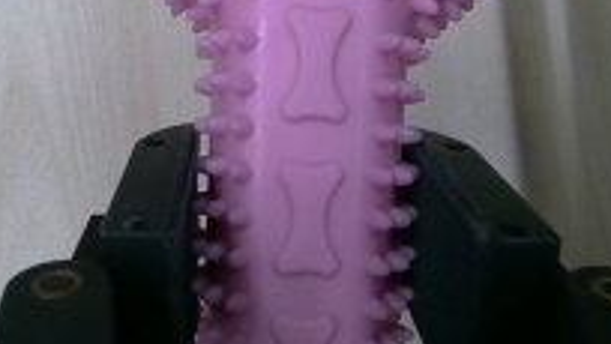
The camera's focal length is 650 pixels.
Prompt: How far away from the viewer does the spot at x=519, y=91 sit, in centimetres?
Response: About 17.8 centimetres

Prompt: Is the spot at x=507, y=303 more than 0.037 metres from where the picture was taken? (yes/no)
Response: Yes

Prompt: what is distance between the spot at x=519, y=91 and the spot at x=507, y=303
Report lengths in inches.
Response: About 4.6 inches

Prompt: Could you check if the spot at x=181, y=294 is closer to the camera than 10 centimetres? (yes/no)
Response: Yes

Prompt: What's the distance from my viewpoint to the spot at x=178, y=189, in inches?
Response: About 3.0 inches

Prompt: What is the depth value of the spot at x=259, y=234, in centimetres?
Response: About 7.3 centimetres

